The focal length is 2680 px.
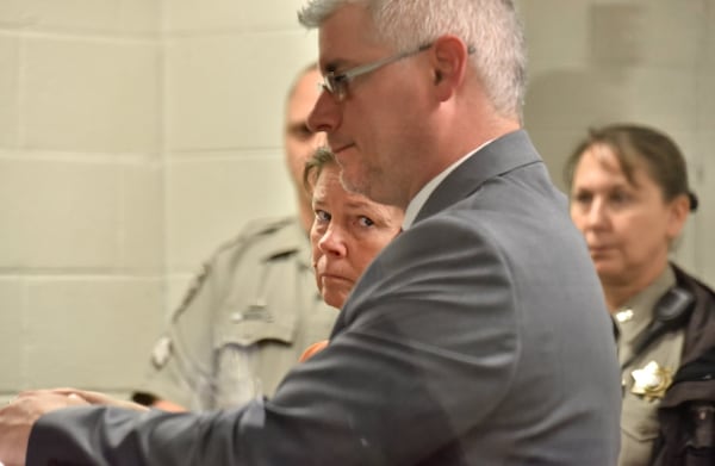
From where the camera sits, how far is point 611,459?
263 cm

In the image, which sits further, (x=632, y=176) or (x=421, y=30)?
(x=632, y=176)

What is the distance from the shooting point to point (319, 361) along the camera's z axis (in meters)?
2.45

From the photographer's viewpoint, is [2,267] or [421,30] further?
[2,267]

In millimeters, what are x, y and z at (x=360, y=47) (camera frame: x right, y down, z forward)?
(3, -190, 2729)

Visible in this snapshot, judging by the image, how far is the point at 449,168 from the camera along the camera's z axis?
107 inches

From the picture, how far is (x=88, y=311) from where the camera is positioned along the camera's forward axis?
5.75 metres

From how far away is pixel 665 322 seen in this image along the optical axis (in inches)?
197

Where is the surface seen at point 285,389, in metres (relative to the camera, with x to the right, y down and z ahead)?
(-0.07, 0.14, 2.47)

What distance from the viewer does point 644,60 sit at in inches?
237

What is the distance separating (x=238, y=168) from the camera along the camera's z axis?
5.82 metres

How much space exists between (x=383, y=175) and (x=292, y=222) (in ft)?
8.31

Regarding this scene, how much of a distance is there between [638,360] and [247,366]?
0.74 metres

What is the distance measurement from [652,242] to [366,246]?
197 cm

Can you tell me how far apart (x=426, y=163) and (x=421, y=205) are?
0.05 meters

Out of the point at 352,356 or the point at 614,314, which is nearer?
the point at 352,356

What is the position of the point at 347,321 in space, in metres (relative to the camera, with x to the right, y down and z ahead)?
(-0.01, 0.08, 2.54)

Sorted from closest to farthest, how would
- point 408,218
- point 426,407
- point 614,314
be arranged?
point 426,407 → point 408,218 → point 614,314

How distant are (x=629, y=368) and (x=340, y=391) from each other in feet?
8.52

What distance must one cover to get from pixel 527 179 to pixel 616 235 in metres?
2.67

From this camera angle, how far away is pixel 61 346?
5707 millimetres

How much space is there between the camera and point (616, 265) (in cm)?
531

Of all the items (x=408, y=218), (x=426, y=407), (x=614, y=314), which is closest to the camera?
(x=426, y=407)
